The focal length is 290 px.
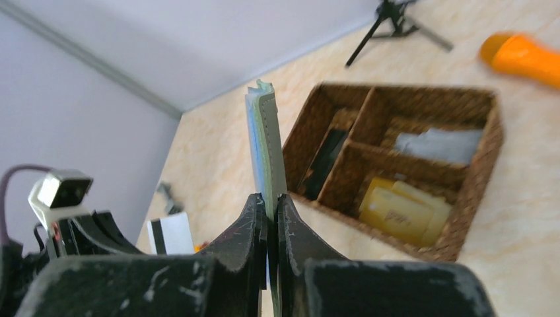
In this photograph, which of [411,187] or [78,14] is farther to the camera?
[78,14]

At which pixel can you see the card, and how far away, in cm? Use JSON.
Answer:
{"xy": [171, 233], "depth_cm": 31.8}

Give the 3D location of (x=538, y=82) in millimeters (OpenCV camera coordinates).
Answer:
(315, -94, 343)

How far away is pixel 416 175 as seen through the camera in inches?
14.37

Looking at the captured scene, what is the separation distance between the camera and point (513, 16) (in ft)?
1.32

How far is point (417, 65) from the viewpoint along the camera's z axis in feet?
1.53

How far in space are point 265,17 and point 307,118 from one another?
309mm

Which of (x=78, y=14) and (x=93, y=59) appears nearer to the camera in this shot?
(x=78, y=14)

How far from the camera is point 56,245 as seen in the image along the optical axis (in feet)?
1.02

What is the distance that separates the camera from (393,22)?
1.641 ft

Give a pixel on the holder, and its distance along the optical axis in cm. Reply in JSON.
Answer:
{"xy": [267, 148], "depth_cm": 11.1}

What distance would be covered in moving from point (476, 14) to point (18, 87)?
993 mm

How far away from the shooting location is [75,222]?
32.0cm

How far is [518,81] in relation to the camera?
14.13 inches

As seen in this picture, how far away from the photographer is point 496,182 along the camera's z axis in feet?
1.07

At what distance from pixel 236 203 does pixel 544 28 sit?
0.56 m

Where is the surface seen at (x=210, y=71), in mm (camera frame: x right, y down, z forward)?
(-204, -259, 831)

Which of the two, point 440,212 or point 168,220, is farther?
point 440,212

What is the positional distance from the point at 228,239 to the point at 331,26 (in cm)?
65.3
